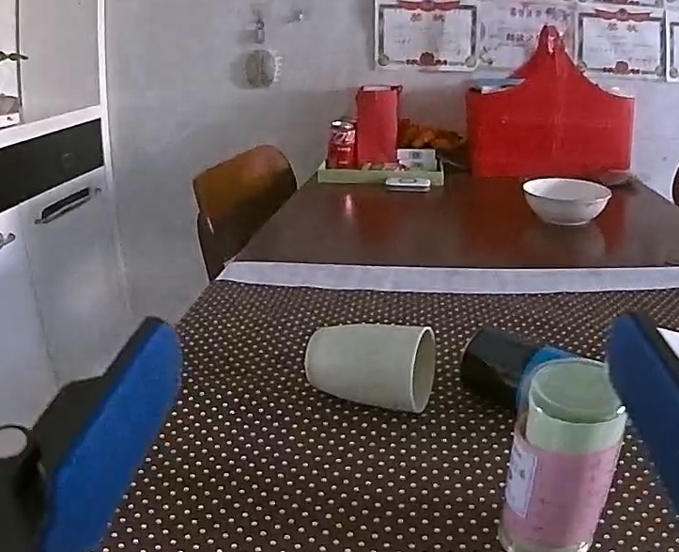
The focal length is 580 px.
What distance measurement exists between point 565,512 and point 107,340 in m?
1.734

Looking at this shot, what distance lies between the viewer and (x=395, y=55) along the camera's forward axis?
150.6 cm

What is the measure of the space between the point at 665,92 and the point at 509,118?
21.89 inches

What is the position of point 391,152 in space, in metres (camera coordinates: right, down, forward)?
(0.132, -0.314, 1.452)

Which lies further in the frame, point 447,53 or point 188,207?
point 188,207

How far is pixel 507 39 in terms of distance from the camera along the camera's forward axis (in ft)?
4.729

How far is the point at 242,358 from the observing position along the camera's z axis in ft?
2.067

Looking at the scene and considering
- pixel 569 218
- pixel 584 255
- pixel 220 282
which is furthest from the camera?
pixel 569 218

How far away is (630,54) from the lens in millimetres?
1396

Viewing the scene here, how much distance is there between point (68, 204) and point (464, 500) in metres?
1.463

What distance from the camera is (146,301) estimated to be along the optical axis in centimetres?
192.8

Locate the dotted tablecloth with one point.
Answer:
(339, 523)

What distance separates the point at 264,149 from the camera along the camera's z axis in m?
1.368

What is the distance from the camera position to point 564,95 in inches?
50.25

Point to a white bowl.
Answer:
[566,200]

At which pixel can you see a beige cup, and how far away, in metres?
(372, 368), 0.512 metres

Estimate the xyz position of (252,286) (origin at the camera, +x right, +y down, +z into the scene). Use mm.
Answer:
(-122, 16, 809)

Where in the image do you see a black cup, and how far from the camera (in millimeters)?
(493, 360), 517 millimeters

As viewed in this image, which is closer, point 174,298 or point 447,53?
point 447,53

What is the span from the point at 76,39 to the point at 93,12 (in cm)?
10.4

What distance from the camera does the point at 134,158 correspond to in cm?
174.3
